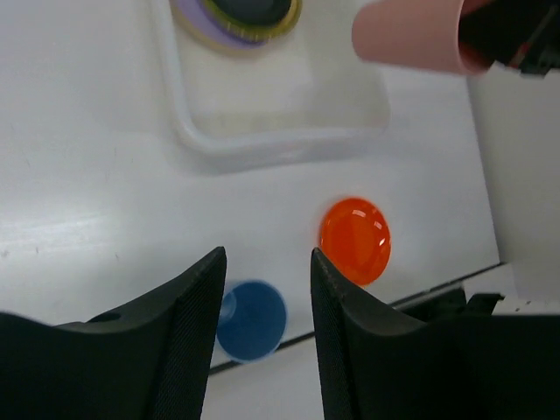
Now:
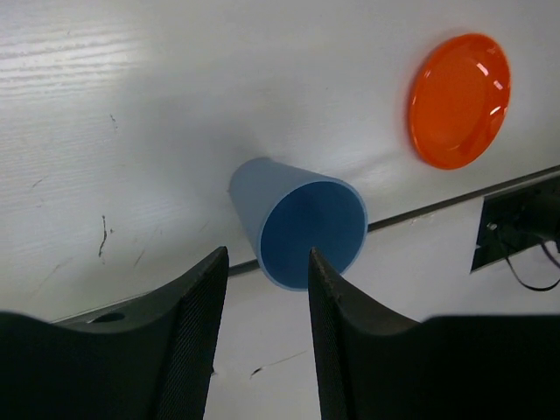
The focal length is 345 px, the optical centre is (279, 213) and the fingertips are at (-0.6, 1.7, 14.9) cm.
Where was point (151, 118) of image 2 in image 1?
[142, 256]
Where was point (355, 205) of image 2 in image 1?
[279, 305]
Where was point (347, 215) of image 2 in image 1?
[275, 314]
